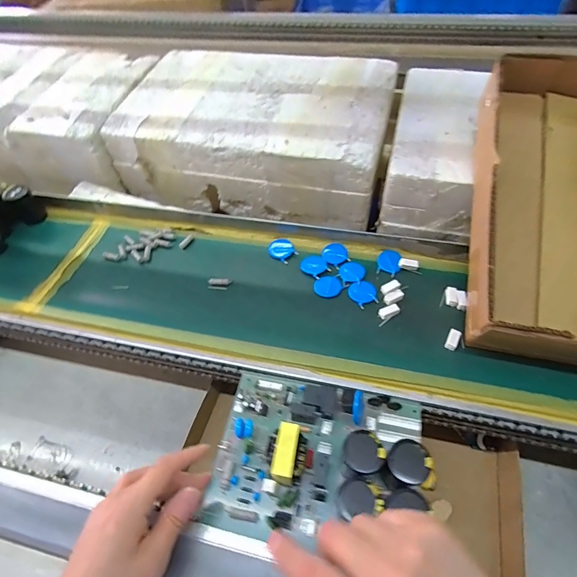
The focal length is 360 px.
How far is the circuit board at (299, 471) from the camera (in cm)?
32.3
